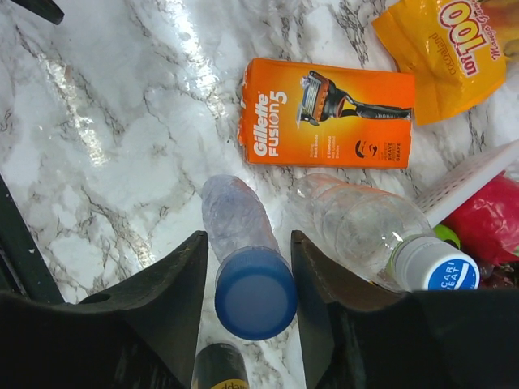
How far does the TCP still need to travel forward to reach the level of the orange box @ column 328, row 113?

19 cm.

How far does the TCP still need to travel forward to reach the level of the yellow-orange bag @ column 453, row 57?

21 cm.

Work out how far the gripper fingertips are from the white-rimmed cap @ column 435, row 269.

9 cm.

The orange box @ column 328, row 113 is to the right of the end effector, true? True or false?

True.

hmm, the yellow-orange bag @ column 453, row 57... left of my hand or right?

Right.

